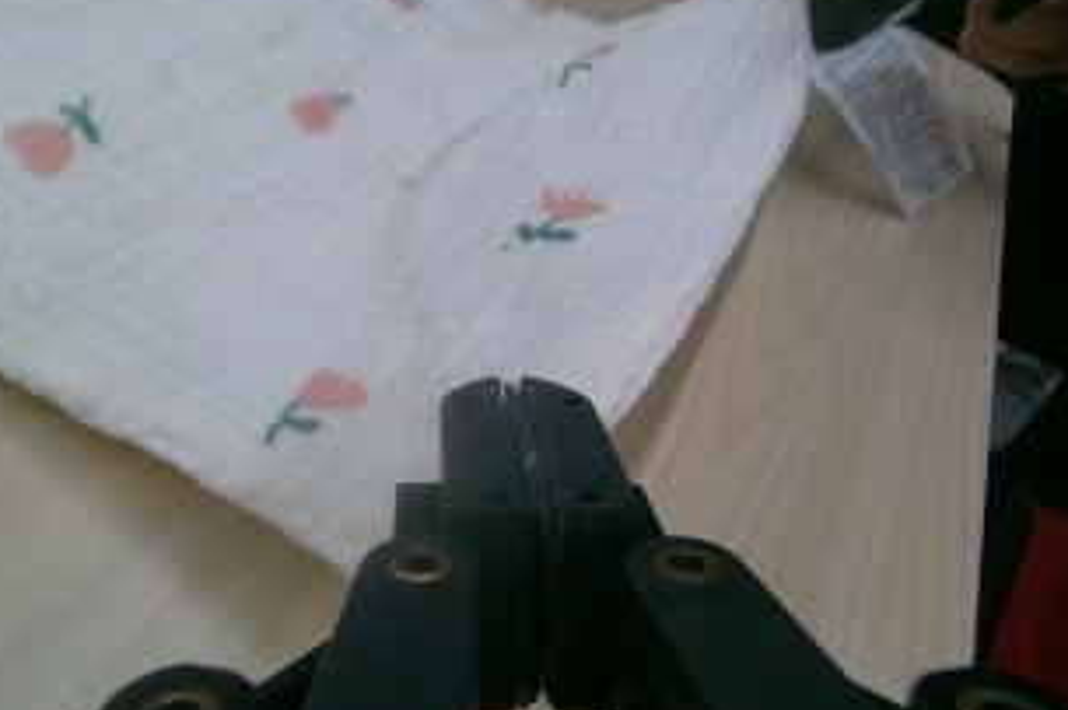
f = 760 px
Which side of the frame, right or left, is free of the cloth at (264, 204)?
Right.
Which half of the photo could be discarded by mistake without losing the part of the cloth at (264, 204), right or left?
Right.
